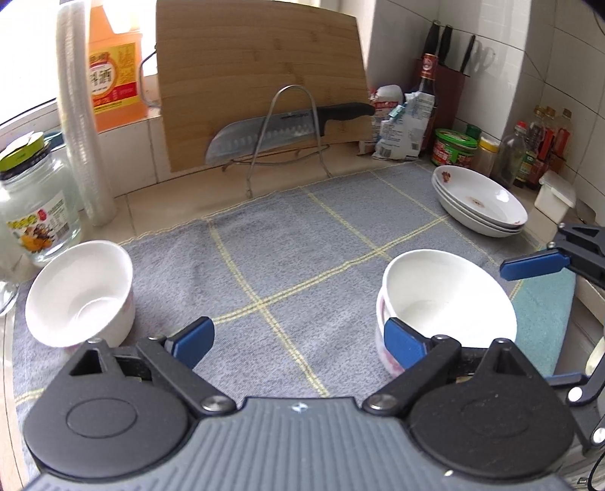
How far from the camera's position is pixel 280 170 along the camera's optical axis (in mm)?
442

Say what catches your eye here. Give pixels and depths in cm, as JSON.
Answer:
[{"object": "cutting board", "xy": [261, 83], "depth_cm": 33.0}, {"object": "knife", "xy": [287, 127], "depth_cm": 36.4}, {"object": "single white bowl", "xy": [81, 295], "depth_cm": 20.4}, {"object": "plates", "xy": [478, 202], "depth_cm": 40.4}]

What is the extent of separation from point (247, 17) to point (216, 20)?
0.152ft

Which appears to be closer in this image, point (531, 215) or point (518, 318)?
point (518, 318)

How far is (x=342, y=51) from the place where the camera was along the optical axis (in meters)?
0.383

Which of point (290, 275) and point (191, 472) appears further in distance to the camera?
point (290, 275)

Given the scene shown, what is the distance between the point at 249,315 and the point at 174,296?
0.235 ft

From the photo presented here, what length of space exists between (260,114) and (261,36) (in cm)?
12.4

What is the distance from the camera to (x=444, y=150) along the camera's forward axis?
0.516m

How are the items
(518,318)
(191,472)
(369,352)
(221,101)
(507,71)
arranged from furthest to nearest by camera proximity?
(507,71), (221,101), (518,318), (369,352), (191,472)

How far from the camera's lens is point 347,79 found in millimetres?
406

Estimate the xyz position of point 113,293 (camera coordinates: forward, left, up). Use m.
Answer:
(0.221, 0.175, -0.039)

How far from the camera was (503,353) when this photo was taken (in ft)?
0.232

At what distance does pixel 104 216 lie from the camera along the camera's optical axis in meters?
0.306

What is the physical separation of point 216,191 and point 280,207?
0.334 feet

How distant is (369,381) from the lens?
19.7 centimetres

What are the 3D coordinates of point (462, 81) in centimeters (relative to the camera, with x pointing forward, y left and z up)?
(48.6, -38.3, 40.2)

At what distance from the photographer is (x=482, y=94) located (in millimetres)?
494
